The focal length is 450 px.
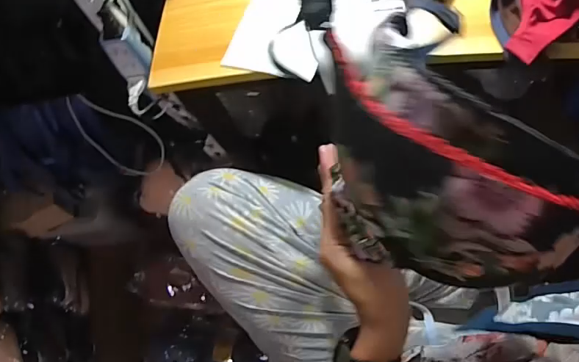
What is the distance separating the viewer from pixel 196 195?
473 mm

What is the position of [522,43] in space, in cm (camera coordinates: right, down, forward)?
(21.4, -13.3, 37.1)

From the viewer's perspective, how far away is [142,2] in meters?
0.560

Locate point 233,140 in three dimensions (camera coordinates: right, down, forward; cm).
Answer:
(-8.3, -5.7, 64.8)

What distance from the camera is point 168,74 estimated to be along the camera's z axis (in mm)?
463

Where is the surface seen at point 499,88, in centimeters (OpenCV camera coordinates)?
(20.0, -9.1, 39.7)

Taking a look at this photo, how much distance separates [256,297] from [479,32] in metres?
0.356

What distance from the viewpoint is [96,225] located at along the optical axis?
933mm

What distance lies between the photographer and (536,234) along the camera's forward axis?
15.1 cm

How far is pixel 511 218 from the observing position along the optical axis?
0.146 meters

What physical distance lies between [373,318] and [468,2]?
0.324m

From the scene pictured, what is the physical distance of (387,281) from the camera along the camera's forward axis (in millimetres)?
310

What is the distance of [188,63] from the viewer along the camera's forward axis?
1.512ft

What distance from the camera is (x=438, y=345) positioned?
1.412ft
